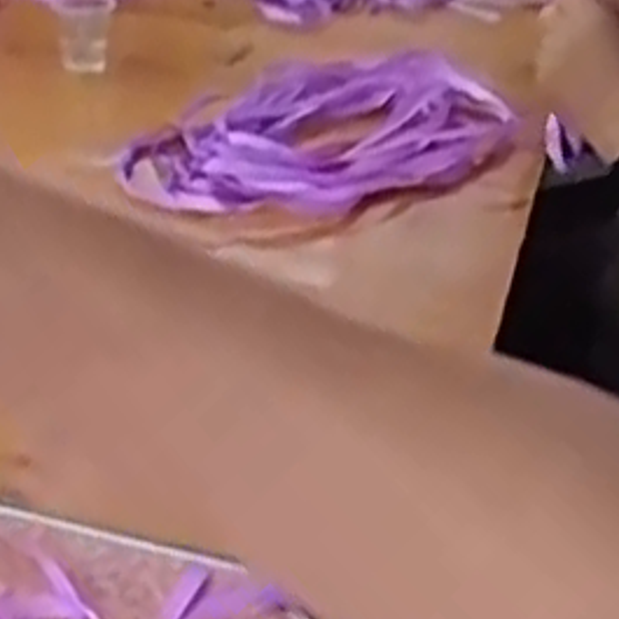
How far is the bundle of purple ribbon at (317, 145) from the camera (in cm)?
98.3
